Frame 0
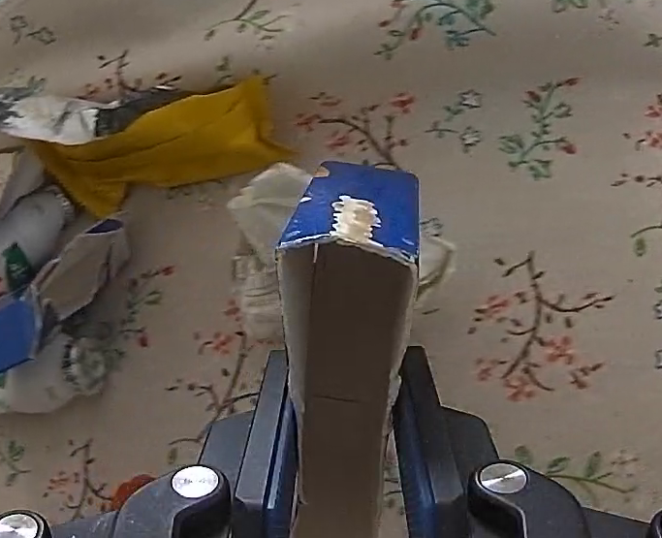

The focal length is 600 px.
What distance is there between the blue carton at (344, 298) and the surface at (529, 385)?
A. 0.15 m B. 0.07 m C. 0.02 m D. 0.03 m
A. 0.15 m
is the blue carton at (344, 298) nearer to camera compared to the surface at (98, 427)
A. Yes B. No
A. Yes
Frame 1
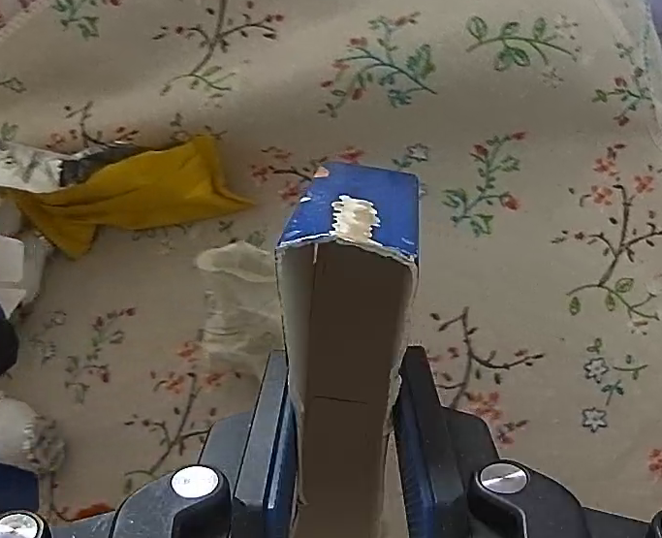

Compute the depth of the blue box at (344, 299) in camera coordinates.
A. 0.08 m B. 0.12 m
A. 0.08 m
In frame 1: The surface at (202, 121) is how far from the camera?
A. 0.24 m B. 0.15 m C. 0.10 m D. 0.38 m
A. 0.24 m
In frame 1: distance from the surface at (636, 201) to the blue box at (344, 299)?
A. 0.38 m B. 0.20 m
B. 0.20 m
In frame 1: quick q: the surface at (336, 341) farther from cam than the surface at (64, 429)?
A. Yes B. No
B. No
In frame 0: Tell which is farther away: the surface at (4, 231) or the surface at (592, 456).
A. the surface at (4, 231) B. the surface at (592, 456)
A. the surface at (4, 231)
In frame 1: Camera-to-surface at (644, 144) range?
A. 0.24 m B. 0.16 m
A. 0.24 m
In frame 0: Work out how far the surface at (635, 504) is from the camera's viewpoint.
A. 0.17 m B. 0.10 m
A. 0.17 m
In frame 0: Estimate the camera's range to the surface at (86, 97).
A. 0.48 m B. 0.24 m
B. 0.24 m
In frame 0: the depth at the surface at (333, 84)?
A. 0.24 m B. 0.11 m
A. 0.24 m
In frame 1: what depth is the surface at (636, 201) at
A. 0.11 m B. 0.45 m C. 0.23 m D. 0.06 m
C. 0.23 m
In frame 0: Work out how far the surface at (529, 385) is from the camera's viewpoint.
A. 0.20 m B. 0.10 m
A. 0.20 m
